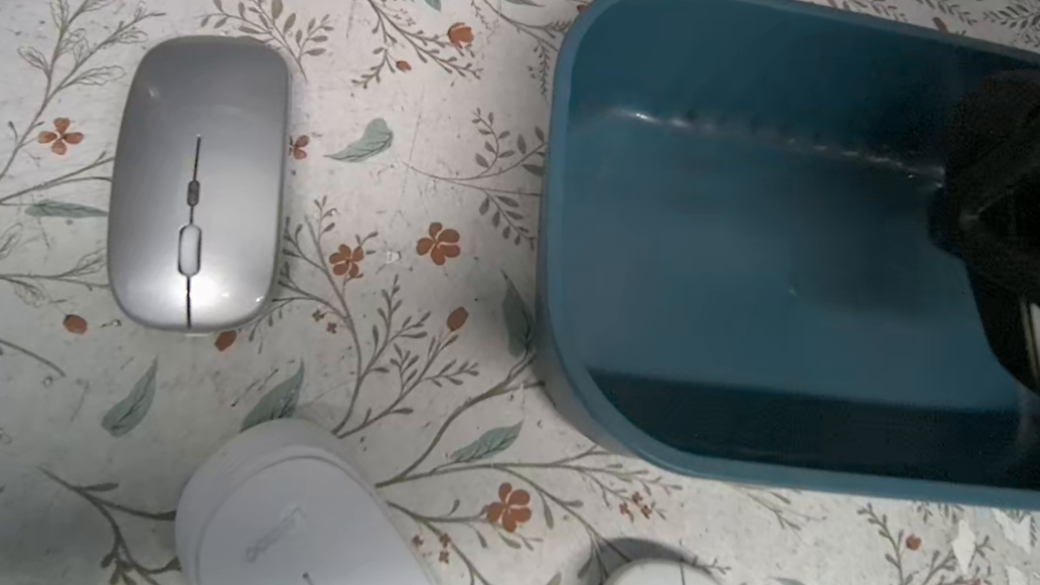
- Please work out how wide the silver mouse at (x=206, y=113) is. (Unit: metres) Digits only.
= 0.056
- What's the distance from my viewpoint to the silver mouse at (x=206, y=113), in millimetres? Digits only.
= 238
